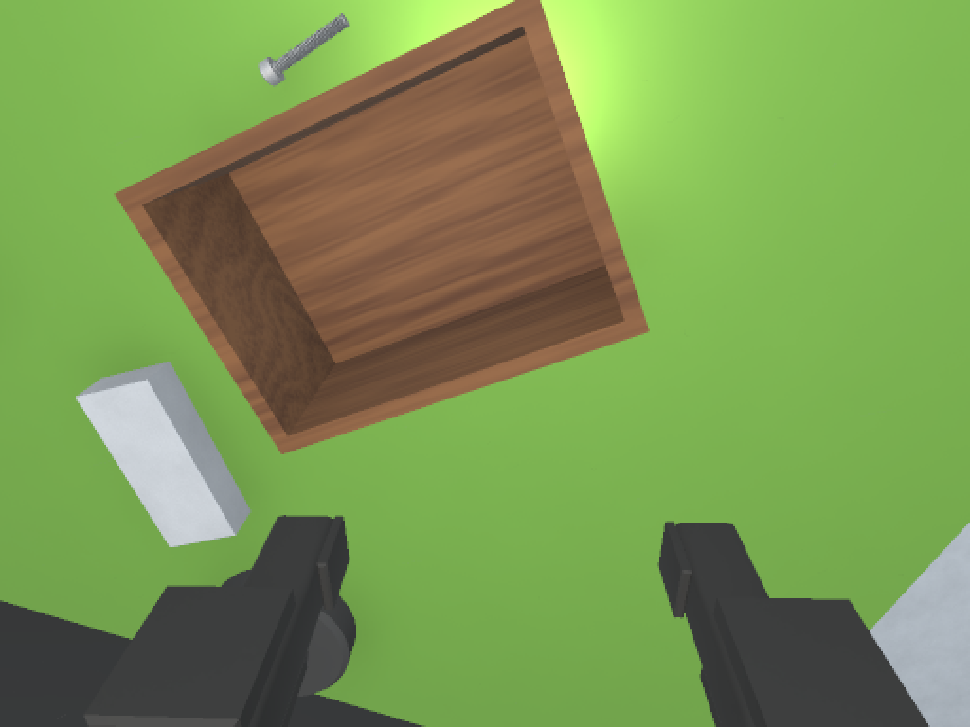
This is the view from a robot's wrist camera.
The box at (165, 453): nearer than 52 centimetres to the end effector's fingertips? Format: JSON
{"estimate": true}
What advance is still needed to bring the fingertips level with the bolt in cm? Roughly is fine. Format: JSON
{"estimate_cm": 16}
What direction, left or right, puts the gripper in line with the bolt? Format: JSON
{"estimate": "left"}
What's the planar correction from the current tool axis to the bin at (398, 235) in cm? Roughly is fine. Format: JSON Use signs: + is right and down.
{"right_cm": -5, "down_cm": -3}
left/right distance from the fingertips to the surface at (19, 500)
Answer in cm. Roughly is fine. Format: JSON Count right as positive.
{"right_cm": -28}
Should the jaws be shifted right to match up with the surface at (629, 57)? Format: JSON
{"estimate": true}
